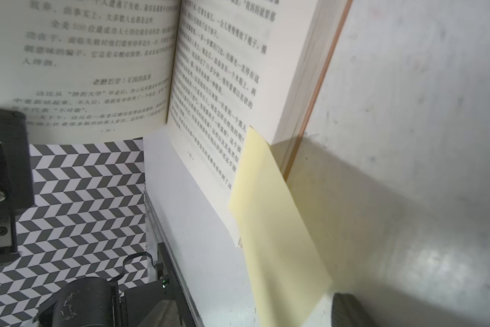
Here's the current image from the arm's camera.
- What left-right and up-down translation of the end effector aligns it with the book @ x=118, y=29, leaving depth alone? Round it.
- Go 2 in to the left and 3 in up.
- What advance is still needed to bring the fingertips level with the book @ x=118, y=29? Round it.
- About 4 in.
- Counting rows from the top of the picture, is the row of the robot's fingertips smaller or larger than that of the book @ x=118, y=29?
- The row number is larger for the robot's fingertips.
